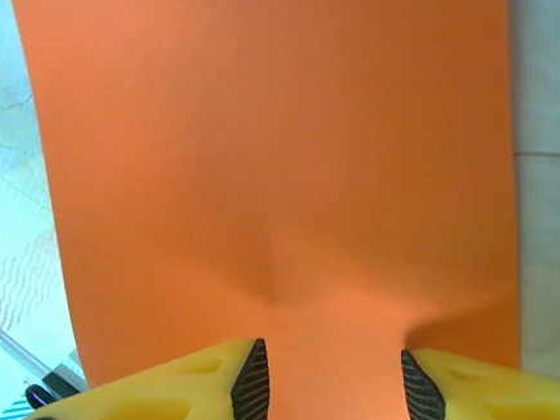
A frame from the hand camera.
Looking at the image, is the orange sheet seen at column 267, row 46 situated on the gripper's left or right? Tell me briefly.

Left.

In the end effector frame, what up/down move lines me up with the orange sheet seen at column 267, row 46? Answer in a sentence.

Nudge it 6 centimetres up.

If I'm looking through this camera, how far away is the orange sheet seen at column 267, row 46? Answer in a sentence.

I'd estimate 7 centimetres.

